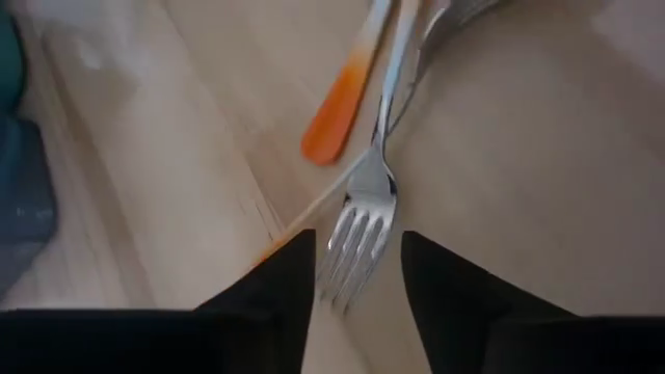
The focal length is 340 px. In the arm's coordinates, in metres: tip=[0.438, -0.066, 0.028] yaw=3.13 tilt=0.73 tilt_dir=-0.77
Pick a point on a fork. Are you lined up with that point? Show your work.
Fork: at (363, 212)
Spot straight below the gripper: (401, 245)
Error right in the image ≈ -0.013 m
Error up in the image ≈ 0.013 m
Image right, in the arm's axes = (cos(yaw), sin(yaw)) = (cos(3.13), sin(3.13)) = (-1.000, 0.012)
Image up, in the arm's axes = (-sin(yaw), cos(yaw)) = (-0.012, -1.000)
Move = error right × image right + error up × image up = -0.013 × (-1.000, 0.012) + 0.013 × (-0.012, -1.000) = (0.013, -0.013) m
New position = tip + move = (0.438, -0.066) + (0.013, -0.013) = (0.451, -0.079) m
Distance to move = √(0.013² + (-0.013)²) = 0.018 m
Lined up (within 0.02 m)? 0.018 < 0.02, so yes
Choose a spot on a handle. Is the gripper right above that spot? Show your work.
Handle: at (338, 99)
Spot straight below the gripper: (401, 245)
Error right in the image ≈ -0.025 m
Error up in the image ≈ 0.064 m
Image right, in the arm's axes = (cos(yaw), sin(yaw)) = (cos(3.13), sin(3.13)) = (-1.000, 0.012)
Image up, in the arm's axes = (-sin(yaw), cos(yaw)) = (-0.012, -1.000)
Move = error right × image right + error up × image up = -0.025 × (-1.000, 0.012) + 0.064 × (-0.012, -1.000) = (0.024, -0.064) m
New position = tip + move = (0.438, -0.066) + (0.024, -0.064) = (0.462, -0.130) m
Distance to move = √(0.024² + (-0.064)²) = 0.068 m
Lined up (within 0.02 m)? 0.068 ≥ 0.02, so no
